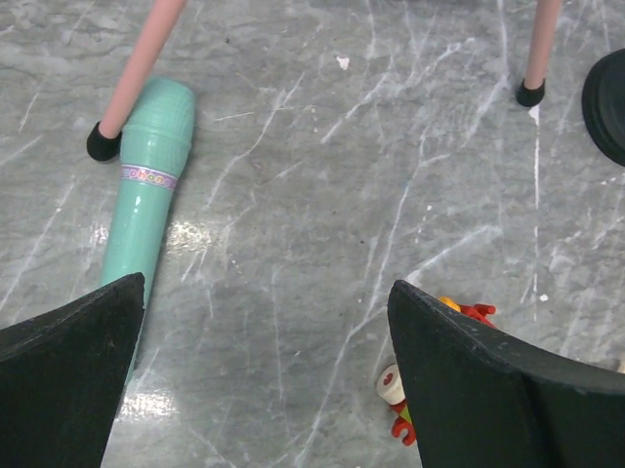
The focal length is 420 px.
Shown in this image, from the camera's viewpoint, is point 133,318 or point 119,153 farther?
point 119,153

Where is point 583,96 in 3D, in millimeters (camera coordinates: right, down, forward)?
(243, -124, 395)

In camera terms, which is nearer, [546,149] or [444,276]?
[444,276]

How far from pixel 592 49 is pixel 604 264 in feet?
0.649

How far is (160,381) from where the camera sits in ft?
0.950

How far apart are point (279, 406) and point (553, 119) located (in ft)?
1.111

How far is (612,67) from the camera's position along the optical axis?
38.9 cm

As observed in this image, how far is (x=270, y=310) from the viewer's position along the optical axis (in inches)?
12.30

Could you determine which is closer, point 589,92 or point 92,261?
point 92,261

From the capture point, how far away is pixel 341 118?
1.110 feet

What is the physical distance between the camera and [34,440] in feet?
0.262

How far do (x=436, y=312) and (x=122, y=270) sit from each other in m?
0.212

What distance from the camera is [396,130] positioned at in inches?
13.75

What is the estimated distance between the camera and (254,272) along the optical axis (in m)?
0.312

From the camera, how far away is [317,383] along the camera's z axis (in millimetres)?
317

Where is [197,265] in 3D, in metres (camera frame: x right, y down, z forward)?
(-0.084, 0.023, 0.302)

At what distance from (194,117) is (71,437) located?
256mm
